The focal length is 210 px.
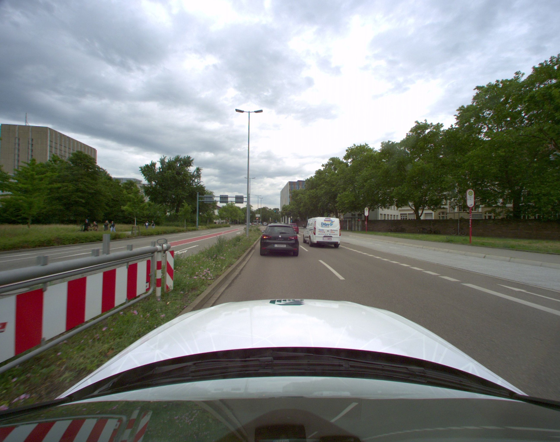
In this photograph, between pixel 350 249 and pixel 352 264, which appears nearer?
pixel 352 264

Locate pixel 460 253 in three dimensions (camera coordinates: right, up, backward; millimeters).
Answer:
(9179, -1742, -10906)

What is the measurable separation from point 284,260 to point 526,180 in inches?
1377

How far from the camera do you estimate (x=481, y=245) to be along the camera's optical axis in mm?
12838

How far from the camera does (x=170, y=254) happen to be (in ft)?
13.1

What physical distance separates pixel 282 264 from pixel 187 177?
50745mm

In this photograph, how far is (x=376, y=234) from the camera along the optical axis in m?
25.4

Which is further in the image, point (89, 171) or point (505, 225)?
point (89, 171)

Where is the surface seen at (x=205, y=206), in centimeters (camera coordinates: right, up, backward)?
(-2584, 440, -6898)

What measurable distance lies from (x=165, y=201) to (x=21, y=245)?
43.1 m

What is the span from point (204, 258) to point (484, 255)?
478 inches

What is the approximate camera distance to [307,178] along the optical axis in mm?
51696

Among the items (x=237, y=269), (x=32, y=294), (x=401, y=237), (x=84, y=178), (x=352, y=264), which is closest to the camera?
(x=32, y=294)

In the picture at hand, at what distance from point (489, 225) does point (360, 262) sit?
3031cm

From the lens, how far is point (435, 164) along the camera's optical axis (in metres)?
29.7

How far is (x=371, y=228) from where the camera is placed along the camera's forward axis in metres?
42.8

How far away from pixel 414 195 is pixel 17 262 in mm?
36307

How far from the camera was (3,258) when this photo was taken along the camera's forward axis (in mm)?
10288

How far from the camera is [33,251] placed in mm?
12576

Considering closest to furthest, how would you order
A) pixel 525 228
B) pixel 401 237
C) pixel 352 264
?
pixel 352 264
pixel 401 237
pixel 525 228

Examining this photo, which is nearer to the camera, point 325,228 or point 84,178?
point 325,228

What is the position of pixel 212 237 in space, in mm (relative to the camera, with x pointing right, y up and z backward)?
(-7537, -1908, -22259)

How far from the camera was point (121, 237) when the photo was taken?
2074cm
